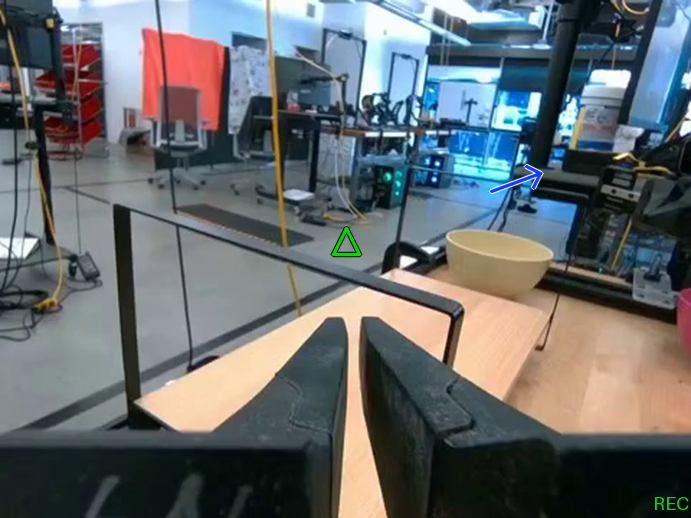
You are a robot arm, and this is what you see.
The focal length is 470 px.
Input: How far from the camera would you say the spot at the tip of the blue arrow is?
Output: 1.105 m.
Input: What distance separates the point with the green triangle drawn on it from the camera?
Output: 3.694 m.
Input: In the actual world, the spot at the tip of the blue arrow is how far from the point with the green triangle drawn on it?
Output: 2.628 m.
